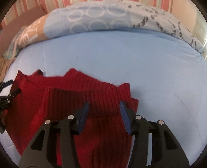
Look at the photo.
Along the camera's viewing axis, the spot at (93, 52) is 9 inches out.
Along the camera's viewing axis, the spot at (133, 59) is 8 inches out.
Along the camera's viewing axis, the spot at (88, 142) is 3 inches out.
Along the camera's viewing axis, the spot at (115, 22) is 11 inches out.
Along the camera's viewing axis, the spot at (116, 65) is 8 inches out.
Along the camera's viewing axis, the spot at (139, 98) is 6 inches out.
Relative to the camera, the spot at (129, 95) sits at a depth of 5 inches.
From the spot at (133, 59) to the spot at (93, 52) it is 5 inches.
